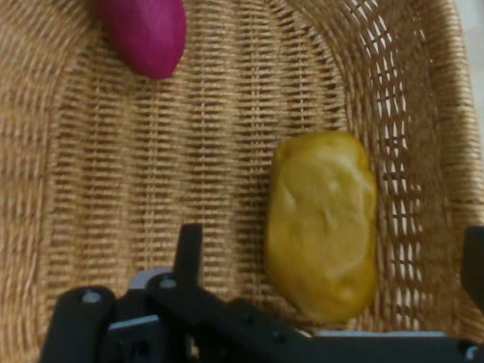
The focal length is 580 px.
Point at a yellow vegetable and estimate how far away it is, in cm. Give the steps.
Position in the image: (320, 230)
Opposite edges: (321, 133), (321, 321)
Span in pixels = 321 - 133 = 188 px
Actual span ≈ 9.0 cm
Depth = focal length × actual span / span in pixels = 580 × 9.0 / 188 = 27.8 cm
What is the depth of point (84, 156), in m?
0.337
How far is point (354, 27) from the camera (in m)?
0.338
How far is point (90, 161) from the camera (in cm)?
33.8
